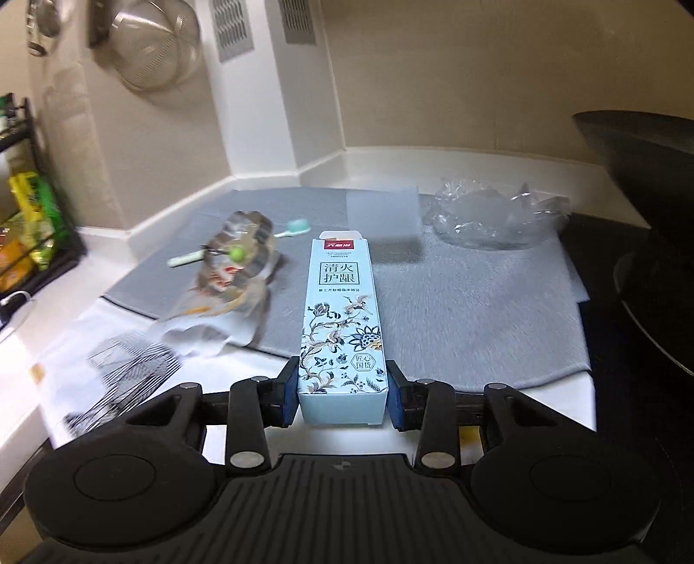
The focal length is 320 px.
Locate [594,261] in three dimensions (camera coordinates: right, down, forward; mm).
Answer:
(241, -27, 248)

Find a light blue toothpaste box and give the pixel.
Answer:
(342,321)

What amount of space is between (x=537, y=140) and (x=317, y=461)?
1.688 ft

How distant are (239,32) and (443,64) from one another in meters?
0.32

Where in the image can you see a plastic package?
[234, 260]

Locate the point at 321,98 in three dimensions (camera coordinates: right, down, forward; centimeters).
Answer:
(-4.3, -31.8, 47.3)

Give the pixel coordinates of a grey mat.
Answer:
(477, 303)

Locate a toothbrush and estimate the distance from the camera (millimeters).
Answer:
[295, 228], 378 millimeters

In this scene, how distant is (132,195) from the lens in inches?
14.90

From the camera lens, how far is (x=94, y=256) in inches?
19.85

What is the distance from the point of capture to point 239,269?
266 millimetres

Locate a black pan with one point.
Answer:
(651, 216)

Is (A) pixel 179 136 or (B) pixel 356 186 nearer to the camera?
(A) pixel 179 136

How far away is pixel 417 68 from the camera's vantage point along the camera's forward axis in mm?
415

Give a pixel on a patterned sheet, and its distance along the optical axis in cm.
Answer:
(116, 364), 22.1 cm

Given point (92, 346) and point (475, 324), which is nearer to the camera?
point (475, 324)

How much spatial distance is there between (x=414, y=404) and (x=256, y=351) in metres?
0.15

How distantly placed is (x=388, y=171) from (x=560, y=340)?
17.34 inches

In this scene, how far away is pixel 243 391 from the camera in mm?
88

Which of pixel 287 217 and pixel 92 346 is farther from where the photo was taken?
pixel 287 217

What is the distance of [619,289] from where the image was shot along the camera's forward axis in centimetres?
20.0

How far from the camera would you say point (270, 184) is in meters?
0.49

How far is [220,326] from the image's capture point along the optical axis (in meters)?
0.21
